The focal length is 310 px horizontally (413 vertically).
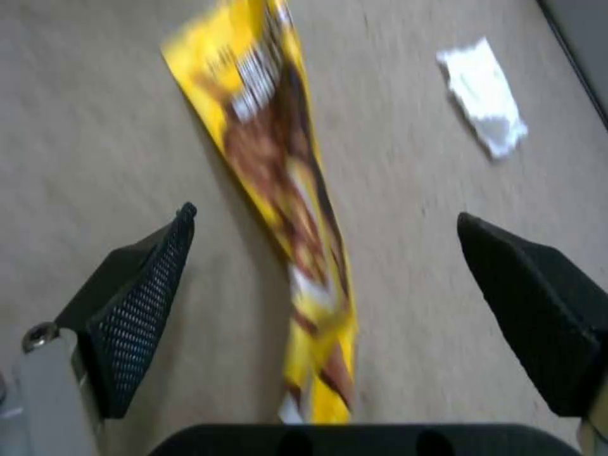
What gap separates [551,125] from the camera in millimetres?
404

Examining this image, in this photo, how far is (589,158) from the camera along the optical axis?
458 millimetres

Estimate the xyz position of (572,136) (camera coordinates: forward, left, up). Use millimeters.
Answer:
(441, -387, 100)

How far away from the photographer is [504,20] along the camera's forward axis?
44.4cm

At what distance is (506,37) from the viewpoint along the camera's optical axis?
420 millimetres

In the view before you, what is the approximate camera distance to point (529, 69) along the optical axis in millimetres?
430

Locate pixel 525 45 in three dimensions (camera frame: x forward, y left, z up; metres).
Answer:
(0.465, -0.338, 0.210)

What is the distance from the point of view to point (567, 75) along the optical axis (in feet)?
1.849

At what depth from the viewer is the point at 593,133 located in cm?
52.7

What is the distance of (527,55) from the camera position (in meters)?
0.452

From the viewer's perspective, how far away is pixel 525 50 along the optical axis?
1.498 ft
